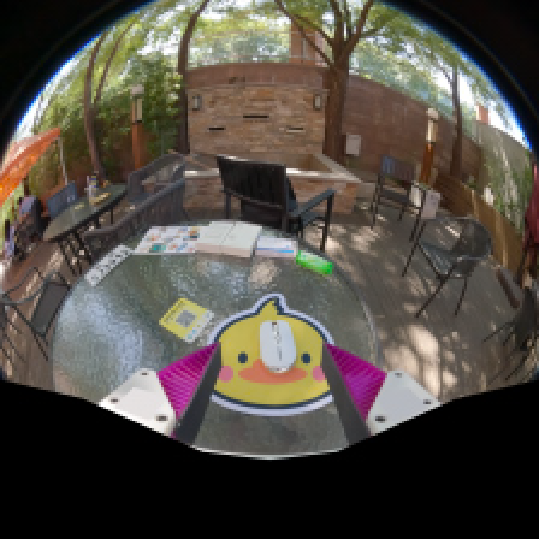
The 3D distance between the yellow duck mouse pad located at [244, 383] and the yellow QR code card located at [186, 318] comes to seventeen centimetres.
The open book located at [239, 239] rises three centimetres from the table.
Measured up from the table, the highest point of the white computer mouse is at three centimetres.
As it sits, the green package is two centimetres tall.
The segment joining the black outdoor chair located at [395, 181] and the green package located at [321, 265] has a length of three hundred ninety-one centimetres.
